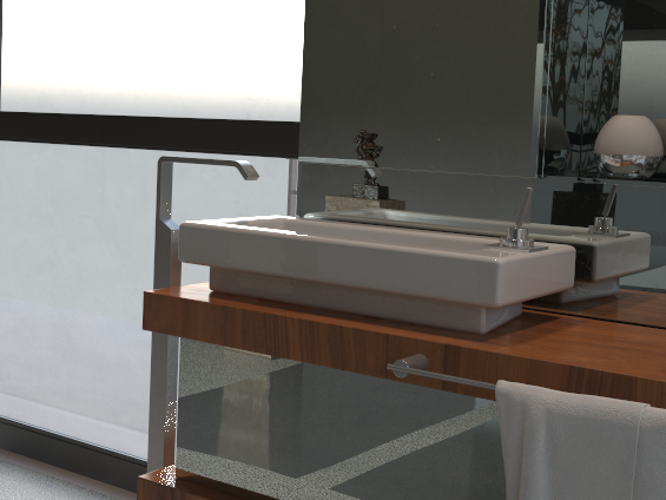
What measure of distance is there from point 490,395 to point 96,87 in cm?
427

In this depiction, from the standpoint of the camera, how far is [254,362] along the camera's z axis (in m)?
2.11

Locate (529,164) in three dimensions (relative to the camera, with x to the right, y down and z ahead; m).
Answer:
(0.41, -0.18, 2.18)

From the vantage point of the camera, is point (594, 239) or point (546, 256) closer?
point (546, 256)

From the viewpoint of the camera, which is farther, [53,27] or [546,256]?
[53,27]

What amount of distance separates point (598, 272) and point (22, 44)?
15.1 ft

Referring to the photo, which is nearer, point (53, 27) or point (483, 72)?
point (483, 72)

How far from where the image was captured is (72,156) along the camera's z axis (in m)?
5.71

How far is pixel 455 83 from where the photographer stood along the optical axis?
226cm

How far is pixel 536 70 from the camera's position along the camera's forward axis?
2156 mm

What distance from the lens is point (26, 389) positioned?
8.50 metres

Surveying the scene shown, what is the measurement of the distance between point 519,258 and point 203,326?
657 millimetres

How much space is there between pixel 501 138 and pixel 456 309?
47cm

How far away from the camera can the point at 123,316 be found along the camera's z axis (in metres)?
5.41

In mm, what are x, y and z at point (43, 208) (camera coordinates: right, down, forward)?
(-1626, -234, 5792)

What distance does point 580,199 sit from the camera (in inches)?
84.4

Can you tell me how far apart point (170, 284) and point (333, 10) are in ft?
2.46

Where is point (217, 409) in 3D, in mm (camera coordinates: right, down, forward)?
(-240, 330, 2177)

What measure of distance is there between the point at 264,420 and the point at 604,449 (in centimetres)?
76

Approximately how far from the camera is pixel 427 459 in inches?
75.0

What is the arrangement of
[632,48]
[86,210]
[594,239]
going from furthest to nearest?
[86,210] → [632,48] → [594,239]

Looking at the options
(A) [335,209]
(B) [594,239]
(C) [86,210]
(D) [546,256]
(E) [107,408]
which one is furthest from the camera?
(E) [107,408]

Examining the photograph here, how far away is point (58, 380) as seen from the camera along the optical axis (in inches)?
341
